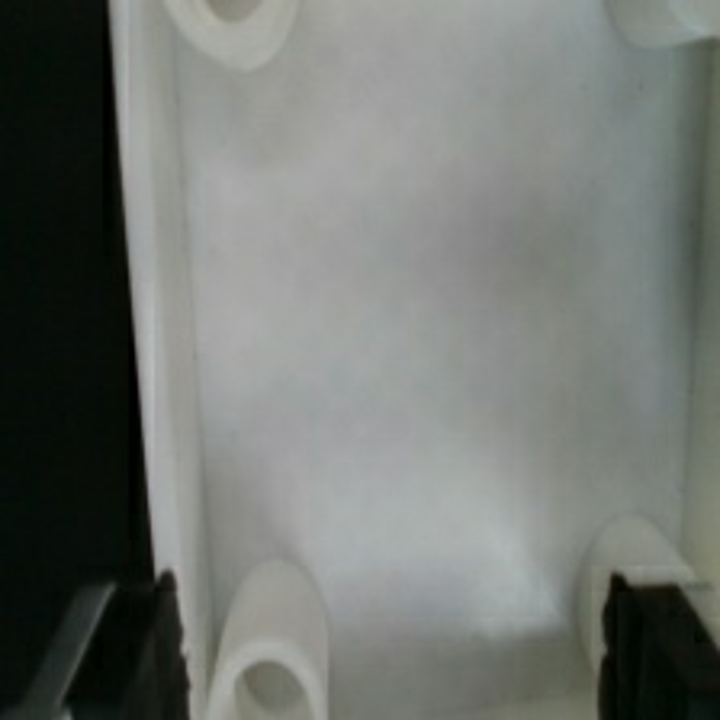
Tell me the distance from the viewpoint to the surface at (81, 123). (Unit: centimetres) 14.1 cm.
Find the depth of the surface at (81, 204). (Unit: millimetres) 144 mm.
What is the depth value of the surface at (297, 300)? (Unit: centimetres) 15.2 cm.
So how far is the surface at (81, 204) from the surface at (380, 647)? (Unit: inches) 4.7 in.
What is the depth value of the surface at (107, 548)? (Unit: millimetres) 158 mm.
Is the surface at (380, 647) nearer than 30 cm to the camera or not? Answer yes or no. Yes.
